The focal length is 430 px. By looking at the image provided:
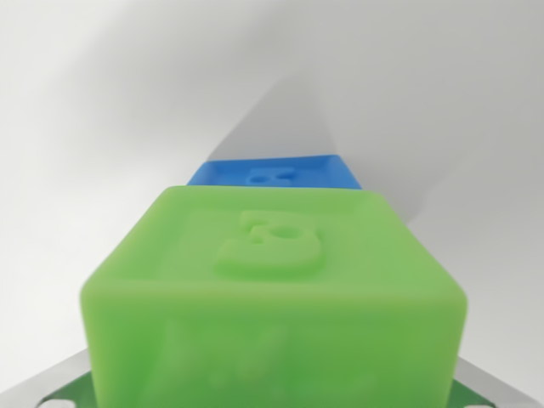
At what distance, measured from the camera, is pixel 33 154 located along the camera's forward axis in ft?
0.55

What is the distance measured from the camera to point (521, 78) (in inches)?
6.26

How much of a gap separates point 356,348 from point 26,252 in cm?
15.6

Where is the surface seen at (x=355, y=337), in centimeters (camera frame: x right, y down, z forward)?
(1.3, 2.3, 7.5)

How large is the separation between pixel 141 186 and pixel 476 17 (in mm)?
138

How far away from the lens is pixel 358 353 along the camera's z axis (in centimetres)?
7.6

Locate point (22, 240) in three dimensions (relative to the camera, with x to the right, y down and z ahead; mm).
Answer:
(-104, 14, 176)

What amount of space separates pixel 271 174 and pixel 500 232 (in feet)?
0.32

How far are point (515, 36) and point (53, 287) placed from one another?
205 millimetres

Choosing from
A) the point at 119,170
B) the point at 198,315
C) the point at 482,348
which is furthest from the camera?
the point at 482,348

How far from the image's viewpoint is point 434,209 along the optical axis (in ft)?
0.57

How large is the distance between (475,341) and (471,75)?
4.48 inches

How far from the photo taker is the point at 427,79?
0.521 ft

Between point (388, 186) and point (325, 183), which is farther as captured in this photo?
point (388, 186)

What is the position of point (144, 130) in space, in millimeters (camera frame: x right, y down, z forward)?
(-51, -28, 164)

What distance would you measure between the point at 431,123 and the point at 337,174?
44mm

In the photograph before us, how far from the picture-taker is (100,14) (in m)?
0.15

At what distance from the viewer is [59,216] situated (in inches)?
6.83

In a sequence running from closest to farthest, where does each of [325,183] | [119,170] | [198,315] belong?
[198,315], [325,183], [119,170]

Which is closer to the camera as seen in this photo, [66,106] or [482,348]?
[66,106]

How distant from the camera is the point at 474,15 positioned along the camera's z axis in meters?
0.15

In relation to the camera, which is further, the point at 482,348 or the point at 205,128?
the point at 482,348

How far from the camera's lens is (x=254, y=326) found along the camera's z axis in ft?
0.24
